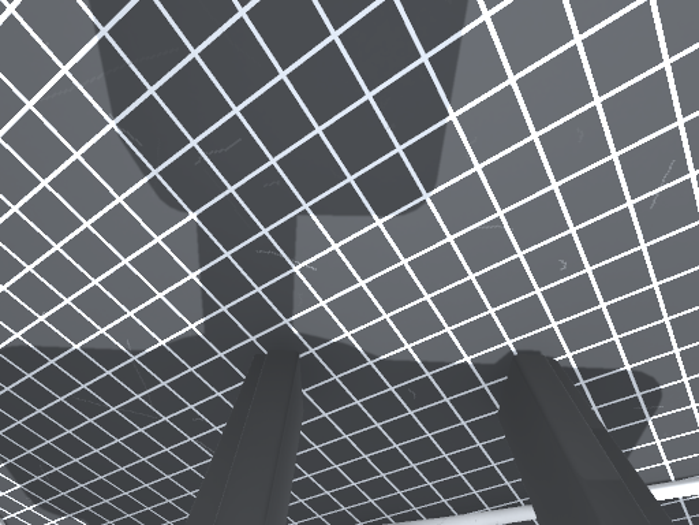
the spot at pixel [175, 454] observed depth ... 0.10 metres
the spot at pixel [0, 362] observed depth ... 0.09 metres
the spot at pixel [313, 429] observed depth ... 0.09 metres
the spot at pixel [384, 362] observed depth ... 0.08 metres
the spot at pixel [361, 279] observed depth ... 0.07 metres
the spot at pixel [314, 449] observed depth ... 0.10 metres
